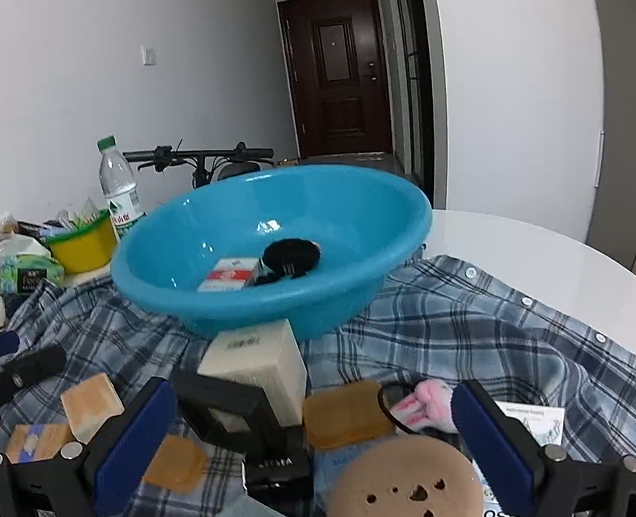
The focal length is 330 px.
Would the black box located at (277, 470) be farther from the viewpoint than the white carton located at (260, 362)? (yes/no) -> no
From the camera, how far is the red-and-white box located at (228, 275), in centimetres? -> 36.9 cm
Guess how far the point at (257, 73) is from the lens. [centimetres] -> 258.6 cm
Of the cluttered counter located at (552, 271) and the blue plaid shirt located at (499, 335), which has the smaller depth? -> the blue plaid shirt
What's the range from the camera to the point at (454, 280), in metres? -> 0.346 m
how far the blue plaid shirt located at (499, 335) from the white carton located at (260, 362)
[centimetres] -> 17.4 cm
